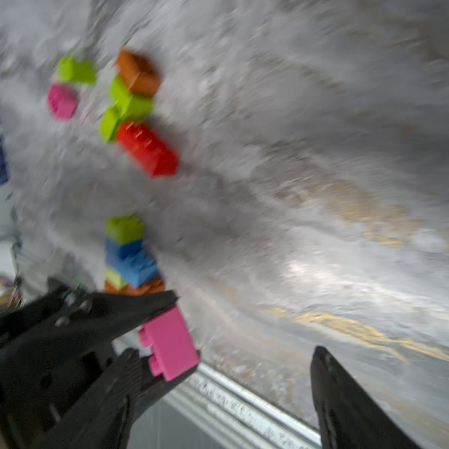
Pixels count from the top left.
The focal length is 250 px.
(1) Swiping the lime green brick seen at (124, 228) toward the gripper: right or left, from the camera's view?
Solution: right
(2) Left or right: which direction should I push the orange brick seen at (136, 72) to widen its gap from the photo's centre line?
Solution: left
(3) If the camera pans steadily, which direction, right or left, keeps the orange brick seen at (136, 72) in view the longest?
Solution: left
(4) If the gripper's shell got scuffed by the lime green brick seen at (124, 228), which side, left or right in the camera's view, would the scuff most likely be on?
Solution: left
(5) Starting at the camera, which would the arm touch after the longer straight move, the pink lego brick seen at (164, 332) or the orange brick seen at (136, 72)?
Solution: the orange brick
